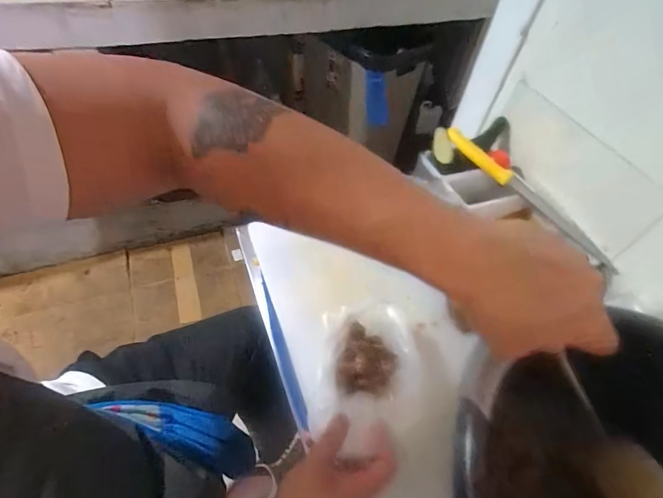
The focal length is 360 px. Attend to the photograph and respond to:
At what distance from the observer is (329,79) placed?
52.56 inches

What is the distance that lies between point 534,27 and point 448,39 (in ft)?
2.44

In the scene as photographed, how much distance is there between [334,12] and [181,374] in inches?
42.61

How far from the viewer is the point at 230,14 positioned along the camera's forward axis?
101.5 cm

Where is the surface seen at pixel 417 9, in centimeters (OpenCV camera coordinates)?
(28.6, -79.1, 119.9)

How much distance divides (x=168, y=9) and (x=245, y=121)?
106.2 centimetres

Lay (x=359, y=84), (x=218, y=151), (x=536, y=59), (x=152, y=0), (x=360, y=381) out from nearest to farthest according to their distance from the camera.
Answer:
(x=218, y=151), (x=360, y=381), (x=536, y=59), (x=152, y=0), (x=359, y=84)

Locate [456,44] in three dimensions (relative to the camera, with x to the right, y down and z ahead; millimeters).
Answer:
(421, -688, 1218)

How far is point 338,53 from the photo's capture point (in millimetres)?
1218

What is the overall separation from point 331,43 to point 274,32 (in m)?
0.19

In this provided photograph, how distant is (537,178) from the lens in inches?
25.72

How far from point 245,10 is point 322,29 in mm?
237

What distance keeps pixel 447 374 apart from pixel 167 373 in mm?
409

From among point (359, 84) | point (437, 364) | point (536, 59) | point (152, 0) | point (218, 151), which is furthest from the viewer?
point (359, 84)

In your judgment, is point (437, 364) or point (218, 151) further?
point (437, 364)

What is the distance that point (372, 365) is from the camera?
1.464 ft

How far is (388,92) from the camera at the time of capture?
135.9cm

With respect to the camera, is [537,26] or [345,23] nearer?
[537,26]

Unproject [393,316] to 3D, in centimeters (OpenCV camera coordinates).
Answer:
(7.9, 8.6, 46.5)

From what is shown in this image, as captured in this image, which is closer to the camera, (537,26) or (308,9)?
(537,26)

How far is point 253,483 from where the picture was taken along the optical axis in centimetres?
48.5

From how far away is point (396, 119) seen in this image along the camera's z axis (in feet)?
5.00

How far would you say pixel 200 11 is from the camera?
0.99 meters
